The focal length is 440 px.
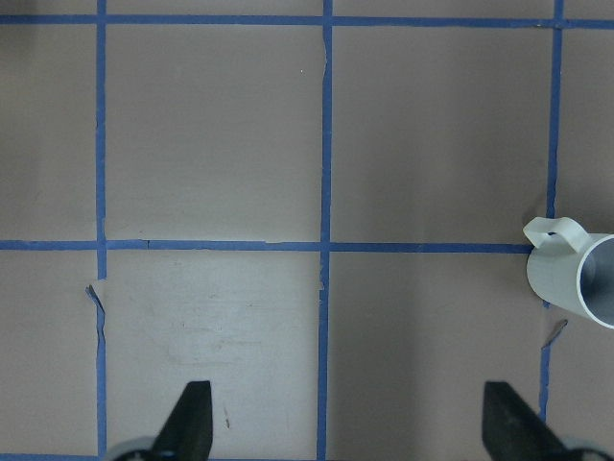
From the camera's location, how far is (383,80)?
47.1 cm

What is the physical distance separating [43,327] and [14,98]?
24.9 cm

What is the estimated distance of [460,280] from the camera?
1.574 feet

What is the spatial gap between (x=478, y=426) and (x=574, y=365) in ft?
0.41

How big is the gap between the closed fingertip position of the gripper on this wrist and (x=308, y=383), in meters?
0.34

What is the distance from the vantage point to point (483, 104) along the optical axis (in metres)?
0.47

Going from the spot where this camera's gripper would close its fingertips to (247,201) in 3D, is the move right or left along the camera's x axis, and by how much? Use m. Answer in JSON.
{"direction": "left", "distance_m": 0.081}

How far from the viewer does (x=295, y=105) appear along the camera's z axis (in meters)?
0.47

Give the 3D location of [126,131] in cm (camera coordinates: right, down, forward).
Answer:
(-19.8, -10.5, 47.4)

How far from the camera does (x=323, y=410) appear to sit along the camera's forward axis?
0.49 meters

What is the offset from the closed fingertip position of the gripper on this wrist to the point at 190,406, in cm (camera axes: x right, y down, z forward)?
(-4.6, -0.8, -3.3)

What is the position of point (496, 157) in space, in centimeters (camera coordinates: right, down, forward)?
(19.8, -7.7, 47.4)

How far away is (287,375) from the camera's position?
0.48 m

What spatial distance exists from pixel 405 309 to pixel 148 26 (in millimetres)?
409

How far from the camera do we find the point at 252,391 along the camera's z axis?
0.48 m

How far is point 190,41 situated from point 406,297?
0.36m

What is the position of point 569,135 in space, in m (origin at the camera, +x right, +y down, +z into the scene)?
(0.276, -0.100, 0.473)

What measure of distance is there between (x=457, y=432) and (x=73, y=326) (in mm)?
436

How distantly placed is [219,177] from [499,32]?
13.18 inches

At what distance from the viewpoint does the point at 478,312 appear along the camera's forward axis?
0.48 metres

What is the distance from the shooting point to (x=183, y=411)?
0.12m

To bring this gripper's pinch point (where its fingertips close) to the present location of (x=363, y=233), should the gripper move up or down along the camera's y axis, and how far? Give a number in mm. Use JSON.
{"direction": "up", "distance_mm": 54}
